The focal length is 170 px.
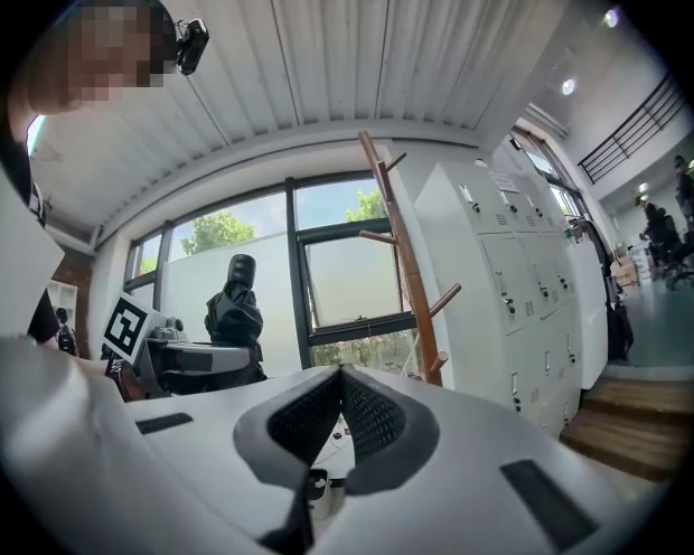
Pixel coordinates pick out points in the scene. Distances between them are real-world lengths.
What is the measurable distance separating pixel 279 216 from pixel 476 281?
1.529 meters

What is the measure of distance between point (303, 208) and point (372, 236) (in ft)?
4.274

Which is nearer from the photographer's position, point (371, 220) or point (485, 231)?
point (485, 231)

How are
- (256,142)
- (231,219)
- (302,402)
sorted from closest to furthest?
1. (302,402)
2. (256,142)
3. (231,219)

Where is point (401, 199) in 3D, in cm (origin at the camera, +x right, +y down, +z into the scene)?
(43.8, -62.9, 126.6)

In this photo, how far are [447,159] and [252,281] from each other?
1.893 m

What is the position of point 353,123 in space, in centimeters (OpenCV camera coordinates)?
(5.9, -139.0, 122.1)

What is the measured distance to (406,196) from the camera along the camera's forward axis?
3.815 feet

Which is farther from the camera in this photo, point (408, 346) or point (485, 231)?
point (408, 346)

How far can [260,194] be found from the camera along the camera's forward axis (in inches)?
58.25

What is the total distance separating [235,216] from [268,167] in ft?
1.874

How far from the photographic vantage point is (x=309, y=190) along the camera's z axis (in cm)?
152.5

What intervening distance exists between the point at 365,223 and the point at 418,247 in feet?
1.544

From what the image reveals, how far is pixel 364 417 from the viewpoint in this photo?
0.075 metres

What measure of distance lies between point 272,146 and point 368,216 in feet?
3.522

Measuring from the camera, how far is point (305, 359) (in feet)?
3.622

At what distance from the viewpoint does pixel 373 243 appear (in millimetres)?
1447

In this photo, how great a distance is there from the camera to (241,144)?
1.169 metres

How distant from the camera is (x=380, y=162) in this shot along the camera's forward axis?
1.041ft

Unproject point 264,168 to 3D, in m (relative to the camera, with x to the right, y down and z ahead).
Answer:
(-0.740, -0.991, 1.290)

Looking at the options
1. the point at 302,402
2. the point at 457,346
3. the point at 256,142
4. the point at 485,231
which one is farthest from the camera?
the point at 256,142

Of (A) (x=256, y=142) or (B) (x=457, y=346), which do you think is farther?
(A) (x=256, y=142)

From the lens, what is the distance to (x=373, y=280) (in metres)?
1.434
